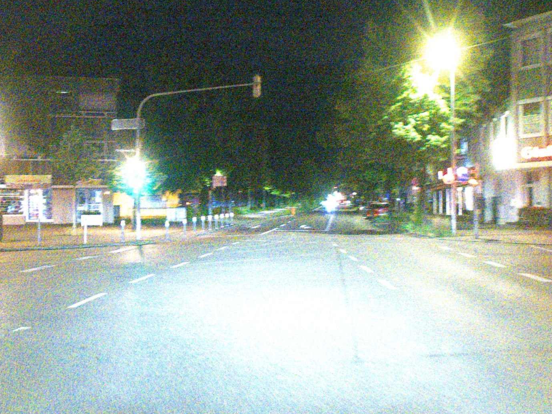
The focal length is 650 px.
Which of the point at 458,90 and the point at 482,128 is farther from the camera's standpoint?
the point at 482,128

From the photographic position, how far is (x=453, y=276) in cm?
1420

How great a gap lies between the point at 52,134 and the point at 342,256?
32617 millimetres

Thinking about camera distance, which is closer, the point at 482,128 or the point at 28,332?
the point at 28,332

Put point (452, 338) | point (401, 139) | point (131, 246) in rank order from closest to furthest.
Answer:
point (452, 338)
point (131, 246)
point (401, 139)

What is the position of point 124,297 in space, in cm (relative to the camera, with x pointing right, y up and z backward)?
(-245, -140, -1041)

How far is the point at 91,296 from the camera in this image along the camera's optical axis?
10.6m

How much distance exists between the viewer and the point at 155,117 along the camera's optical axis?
171 ft

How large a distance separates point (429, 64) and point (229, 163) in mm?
24445

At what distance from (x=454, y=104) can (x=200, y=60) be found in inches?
1500

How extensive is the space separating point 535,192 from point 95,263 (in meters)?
27.7

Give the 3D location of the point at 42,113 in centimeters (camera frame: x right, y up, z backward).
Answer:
(-1674, 638, -4590)

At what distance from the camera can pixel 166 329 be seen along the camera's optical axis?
7.83 m

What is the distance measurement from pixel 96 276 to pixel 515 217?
3128cm

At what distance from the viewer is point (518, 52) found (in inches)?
1308

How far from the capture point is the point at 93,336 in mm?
7429

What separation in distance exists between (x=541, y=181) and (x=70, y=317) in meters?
31.1

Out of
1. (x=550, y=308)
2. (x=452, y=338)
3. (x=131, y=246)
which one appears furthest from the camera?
(x=131, y=246)

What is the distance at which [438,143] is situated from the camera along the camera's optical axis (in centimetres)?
3213

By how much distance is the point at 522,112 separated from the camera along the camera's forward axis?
109 feet

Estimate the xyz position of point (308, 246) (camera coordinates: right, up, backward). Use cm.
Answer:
(120, -138, -2389)

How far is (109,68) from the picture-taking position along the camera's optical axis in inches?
2050

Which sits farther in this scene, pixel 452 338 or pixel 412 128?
pixel 412 128
